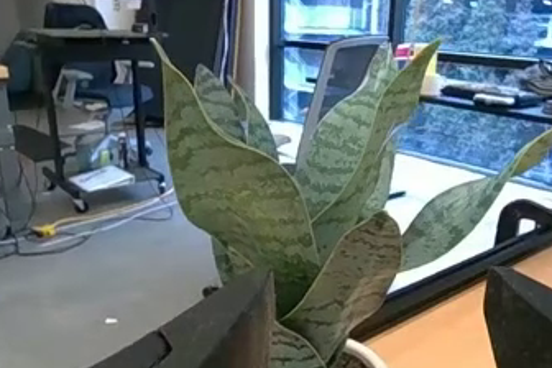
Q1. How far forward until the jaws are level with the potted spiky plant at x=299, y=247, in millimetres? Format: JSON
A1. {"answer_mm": 95}

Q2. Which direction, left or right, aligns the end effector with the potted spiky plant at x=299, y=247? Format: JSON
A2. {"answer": "left"}

